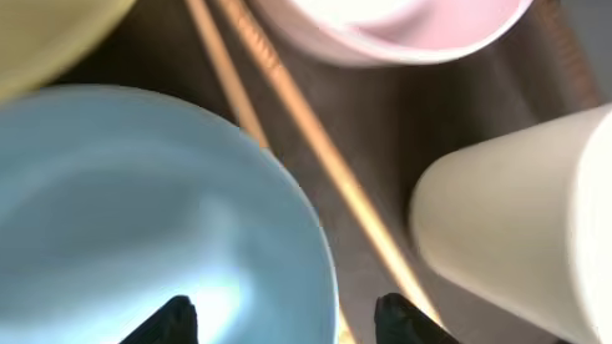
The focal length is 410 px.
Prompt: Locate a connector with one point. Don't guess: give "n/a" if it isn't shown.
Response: n/a

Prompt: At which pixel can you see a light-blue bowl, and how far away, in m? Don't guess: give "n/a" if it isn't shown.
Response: (67, 247), 0.127 m

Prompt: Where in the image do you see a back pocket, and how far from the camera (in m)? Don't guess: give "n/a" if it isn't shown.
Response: n/a

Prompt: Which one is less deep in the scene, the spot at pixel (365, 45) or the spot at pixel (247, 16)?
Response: The spot at pixel (365, 45).

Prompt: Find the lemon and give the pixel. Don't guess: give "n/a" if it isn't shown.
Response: n/a

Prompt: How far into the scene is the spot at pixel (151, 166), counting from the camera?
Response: Approximately 0.130 m.

